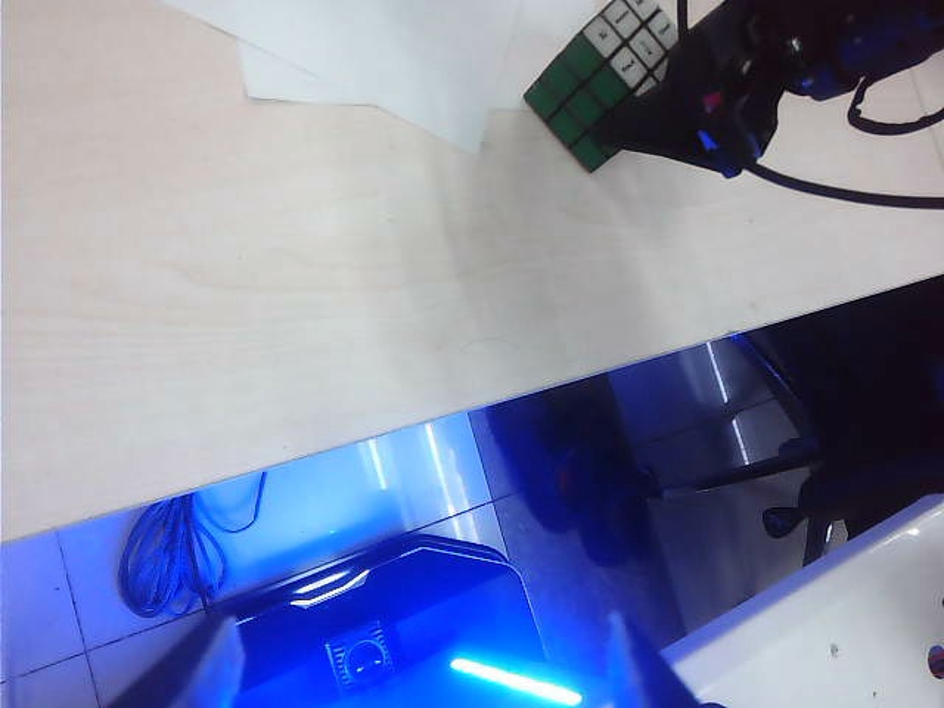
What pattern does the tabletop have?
Pale wood grain
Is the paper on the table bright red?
No, it's white
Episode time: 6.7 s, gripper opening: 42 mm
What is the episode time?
The episode time is 6.7 s.
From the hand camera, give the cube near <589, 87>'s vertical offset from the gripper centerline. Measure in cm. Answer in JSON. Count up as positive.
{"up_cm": 3.3}
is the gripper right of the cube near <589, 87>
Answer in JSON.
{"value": false}
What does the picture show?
A light wooden table with white paper and a puzzle cube on it, above a tiled floor with a coiled cable and a chair, partly lit in blue.
